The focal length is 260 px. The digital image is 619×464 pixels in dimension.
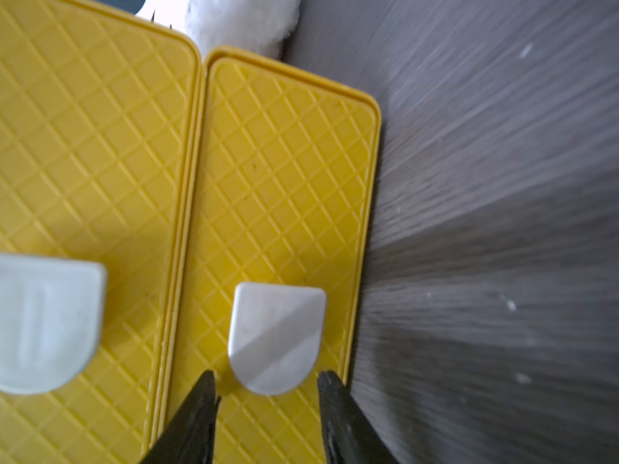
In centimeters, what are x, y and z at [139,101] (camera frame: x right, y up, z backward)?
(-5.7, 4.0, -7.9)

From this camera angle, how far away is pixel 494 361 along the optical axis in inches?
2.62

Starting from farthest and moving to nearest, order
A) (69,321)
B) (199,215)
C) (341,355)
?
1. (341,355)
2. (199,215)
3. (69,321)

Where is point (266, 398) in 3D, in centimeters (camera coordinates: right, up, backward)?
(-1.7, -6.1, -10.0)

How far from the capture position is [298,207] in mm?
103

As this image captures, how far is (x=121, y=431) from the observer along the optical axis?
0.080m

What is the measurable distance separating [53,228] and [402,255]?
116 millimetres

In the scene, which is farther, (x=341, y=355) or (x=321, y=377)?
(x=341, y=355)

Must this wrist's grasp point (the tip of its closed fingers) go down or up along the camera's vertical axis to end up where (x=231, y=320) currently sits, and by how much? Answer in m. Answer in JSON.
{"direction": "up", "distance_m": 0.024}

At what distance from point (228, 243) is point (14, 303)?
6.2cm

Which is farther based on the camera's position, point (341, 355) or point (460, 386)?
point (341, 355)

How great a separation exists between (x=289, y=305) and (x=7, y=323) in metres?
0.080

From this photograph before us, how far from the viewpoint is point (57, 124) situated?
7.1cm

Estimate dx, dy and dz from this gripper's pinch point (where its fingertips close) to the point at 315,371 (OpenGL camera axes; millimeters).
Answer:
(15, -2, -14)

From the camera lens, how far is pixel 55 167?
0.234 ft

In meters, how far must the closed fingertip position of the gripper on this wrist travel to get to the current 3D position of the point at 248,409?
0.017

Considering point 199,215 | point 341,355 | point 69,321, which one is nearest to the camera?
point 69,321

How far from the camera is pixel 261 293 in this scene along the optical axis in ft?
0.282

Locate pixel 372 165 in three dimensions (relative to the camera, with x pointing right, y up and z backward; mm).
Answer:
(25, 26, -115)

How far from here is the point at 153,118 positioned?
0.081m

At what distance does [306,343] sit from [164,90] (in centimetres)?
9.5

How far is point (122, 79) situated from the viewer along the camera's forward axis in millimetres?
77

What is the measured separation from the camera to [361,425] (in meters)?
0.069

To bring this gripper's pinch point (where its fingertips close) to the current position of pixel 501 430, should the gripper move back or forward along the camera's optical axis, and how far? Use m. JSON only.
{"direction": "back", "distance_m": 0.030}

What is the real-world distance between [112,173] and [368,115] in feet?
0.326

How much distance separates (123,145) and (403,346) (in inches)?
4.40
